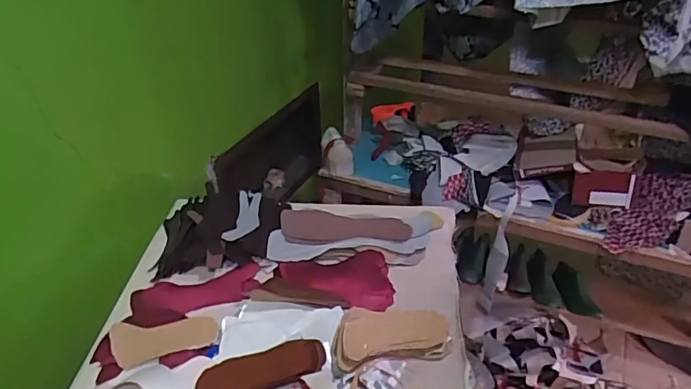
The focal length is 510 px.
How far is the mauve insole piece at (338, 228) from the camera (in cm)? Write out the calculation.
Endpoints: (280, 226), (411, 226)
True size ≈ 26.3 cm
Size in pixels = 411 − 280 = 131 px
Distance from the camera = focal length × true size ÷ size in pixels = 510 × 26.3 ÷ 131 = 102.4 cm
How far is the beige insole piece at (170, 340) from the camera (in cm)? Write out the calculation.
Endpoints: (110, 346), (218, 337)
True size ≈ 17.6 cm
Size in pixels = √((218 − 110)² + (346 − 337)²) = 108 px
Distance from the camera = focal length × true size ÷ size in pixels = 510 × 17.6 ÷ 108 = 83.1 cm
